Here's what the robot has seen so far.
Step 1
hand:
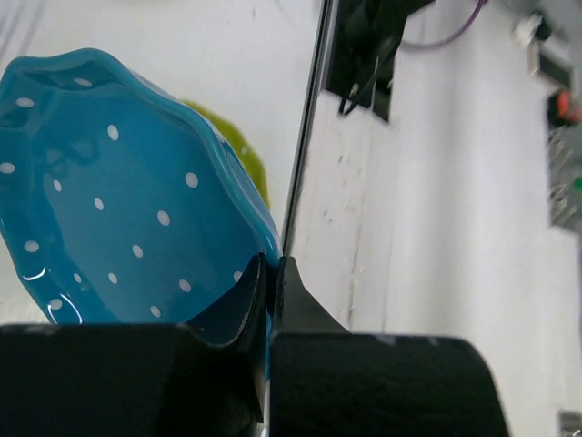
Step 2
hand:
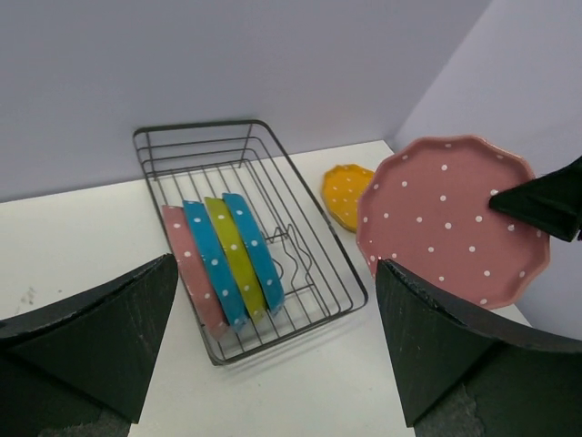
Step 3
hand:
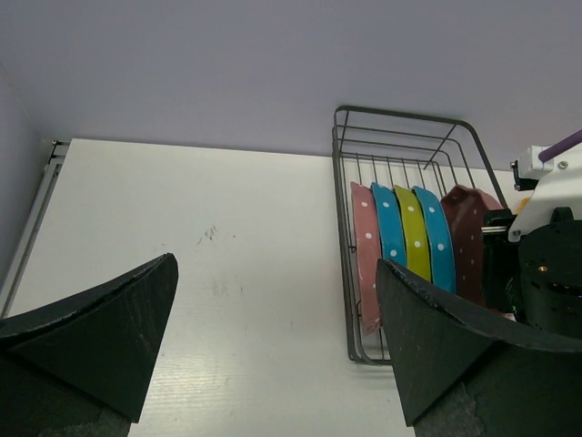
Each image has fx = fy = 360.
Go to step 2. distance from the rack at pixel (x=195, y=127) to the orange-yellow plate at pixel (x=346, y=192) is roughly 359 mm
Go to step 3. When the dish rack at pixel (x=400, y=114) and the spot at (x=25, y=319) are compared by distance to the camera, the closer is the spot at (x=25, y=319).
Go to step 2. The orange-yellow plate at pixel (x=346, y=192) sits 808 mm from the camera.
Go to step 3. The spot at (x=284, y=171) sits 639 mm from the camera.
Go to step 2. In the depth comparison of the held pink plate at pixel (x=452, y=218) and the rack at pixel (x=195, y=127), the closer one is the held pink plate.
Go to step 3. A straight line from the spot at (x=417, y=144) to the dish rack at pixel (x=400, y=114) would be 88 mm long.
